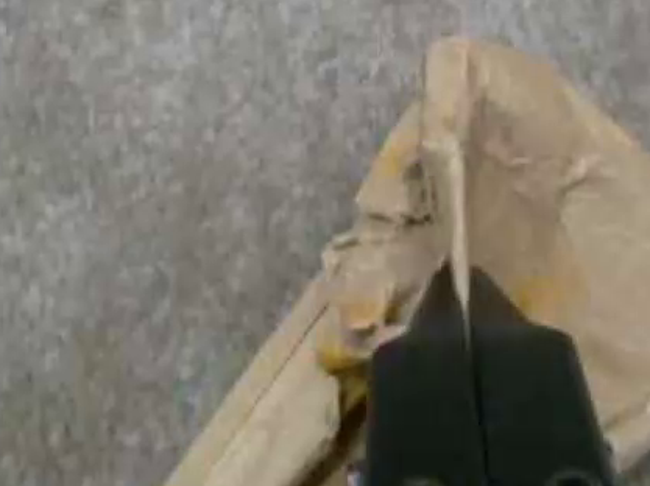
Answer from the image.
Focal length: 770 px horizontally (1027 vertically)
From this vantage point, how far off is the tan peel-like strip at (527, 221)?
13.7 centimetres
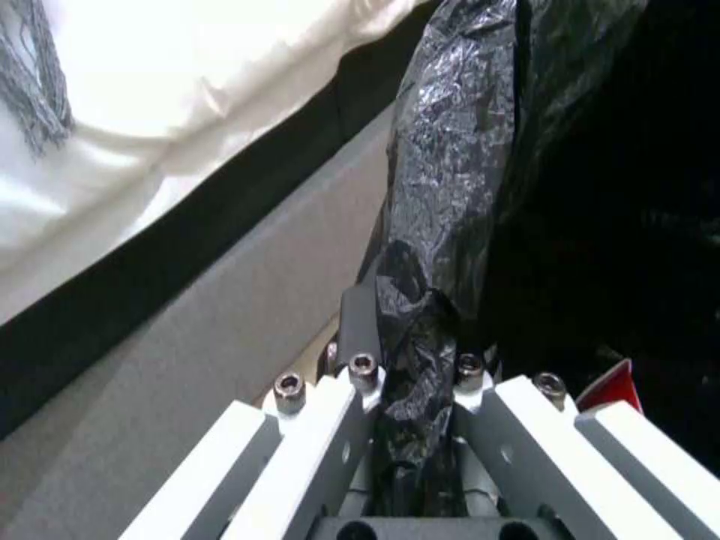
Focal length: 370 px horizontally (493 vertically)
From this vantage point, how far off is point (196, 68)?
33.6 centimetres
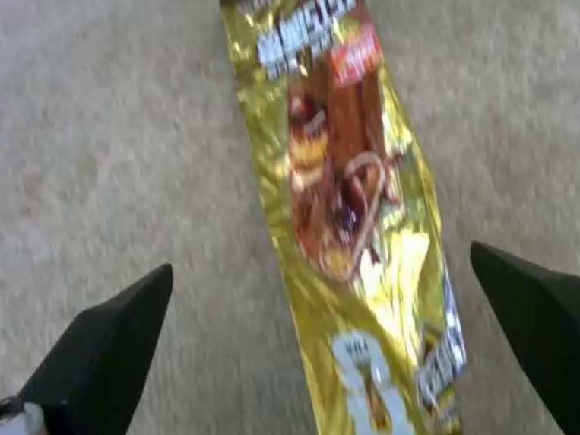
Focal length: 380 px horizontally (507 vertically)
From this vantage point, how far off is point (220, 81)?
22.0 centimetres
